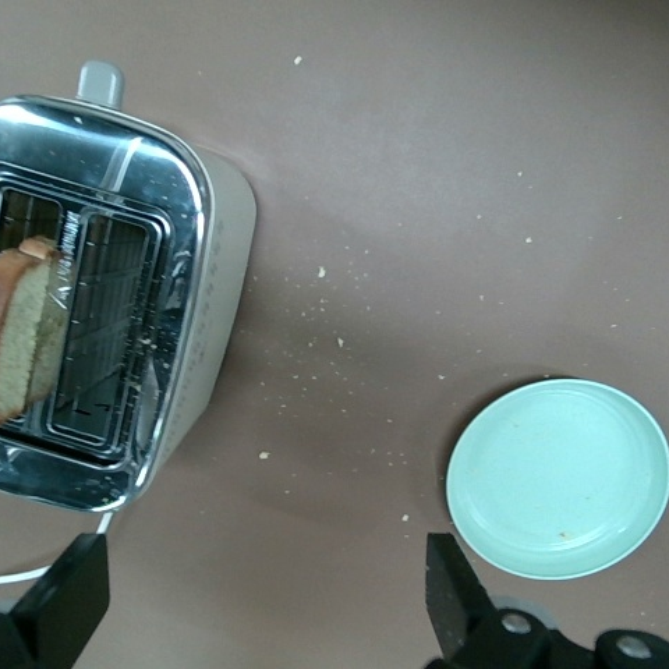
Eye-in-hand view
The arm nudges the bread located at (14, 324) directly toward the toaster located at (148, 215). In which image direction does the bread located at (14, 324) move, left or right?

right

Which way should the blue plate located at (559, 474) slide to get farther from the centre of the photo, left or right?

right

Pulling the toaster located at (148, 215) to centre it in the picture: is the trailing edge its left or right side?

left

